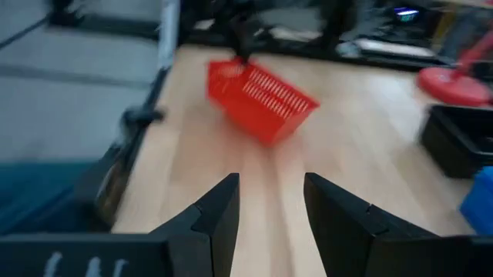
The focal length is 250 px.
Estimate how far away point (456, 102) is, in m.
0.533
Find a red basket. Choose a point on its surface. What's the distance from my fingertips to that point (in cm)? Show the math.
Where the fingertips would meet: at (272, 182), depth ≈ 10.9 cm
Red basket: at (271, 118), depth ≈ 34.0 cm
Ahead = object depth - fingertip depth = 34.0 - 10.9 = 23.1 cm
Right of the fingertips ≈ 2.1 cm
Down from the fingertips ≈ -4.6 cm
Total distance = sqrt(ahead^2 + right^2 + down^2) = sqrt(23.1^2 + 2.1^2 + (-4.6)^2) = 23.6 cm
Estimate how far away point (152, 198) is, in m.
0.278
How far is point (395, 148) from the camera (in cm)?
40.3
